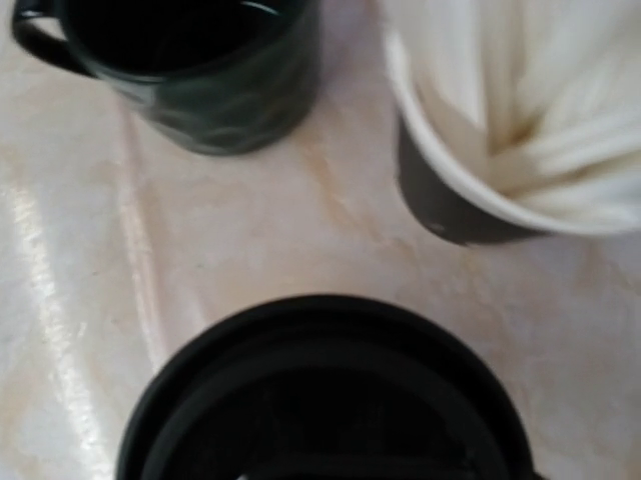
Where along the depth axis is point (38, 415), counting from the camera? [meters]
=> 0.211 m, roughly.
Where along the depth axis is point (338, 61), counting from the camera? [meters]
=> 0.230 m, roughly.
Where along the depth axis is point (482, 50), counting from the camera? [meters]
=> 0.102 m, roughly.
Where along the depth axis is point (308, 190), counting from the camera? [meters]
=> 0.221 m, roughly.
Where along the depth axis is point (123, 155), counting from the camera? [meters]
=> 0.228 m, roughly.
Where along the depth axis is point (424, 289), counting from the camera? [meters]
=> 0.212 m, roughly.
